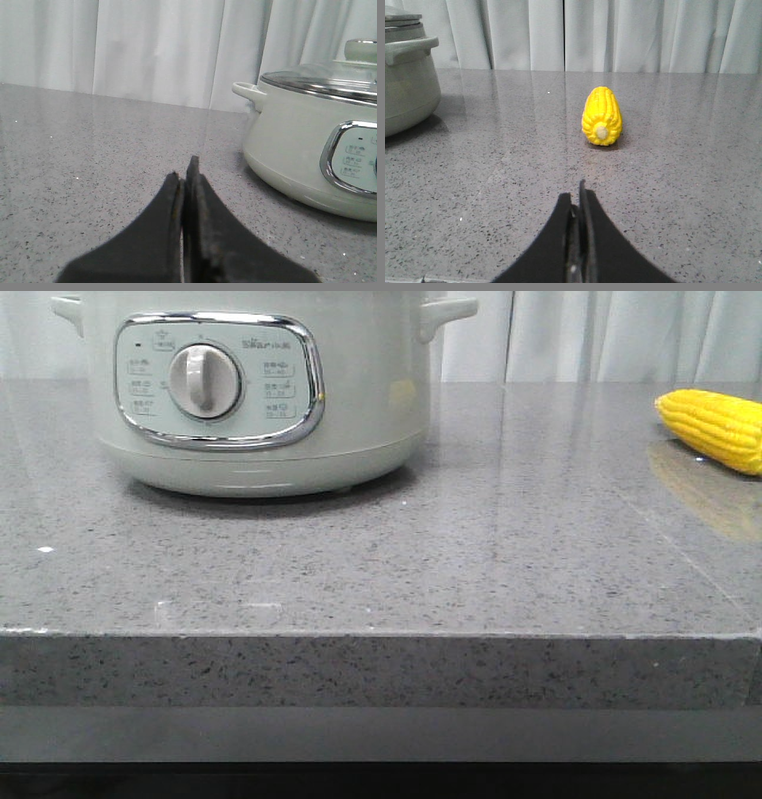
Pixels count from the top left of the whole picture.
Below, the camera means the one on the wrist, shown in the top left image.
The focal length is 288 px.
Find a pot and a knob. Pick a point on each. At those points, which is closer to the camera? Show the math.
Pot: pixel (306, 147), depth ≈ 30.9 cm
Knob: pixel (360, 50), depth ≈ 35.7 cm
Depths: 30.9 < 35.7
Closer to the camera: pot
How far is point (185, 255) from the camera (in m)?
0.105
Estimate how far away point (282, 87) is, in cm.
33.0
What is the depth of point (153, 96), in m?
0.783
